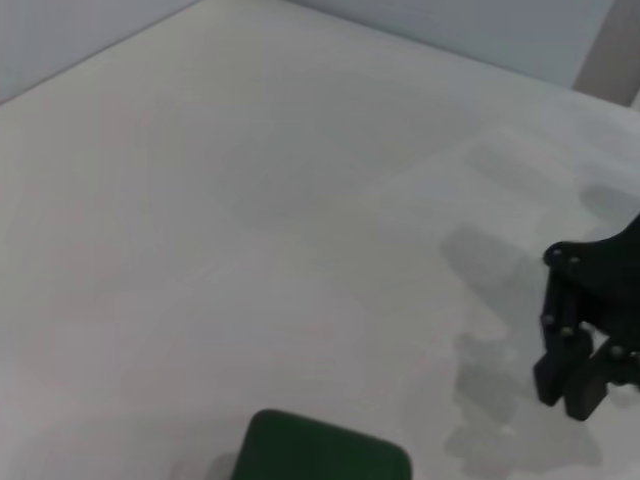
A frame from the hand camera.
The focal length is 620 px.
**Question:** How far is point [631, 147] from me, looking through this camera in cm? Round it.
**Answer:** 65 centimeters.

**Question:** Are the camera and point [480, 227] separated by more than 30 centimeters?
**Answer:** Yep.

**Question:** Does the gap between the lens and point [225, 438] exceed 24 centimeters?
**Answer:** Yep.

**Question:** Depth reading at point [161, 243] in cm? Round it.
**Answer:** 46 centimeters.

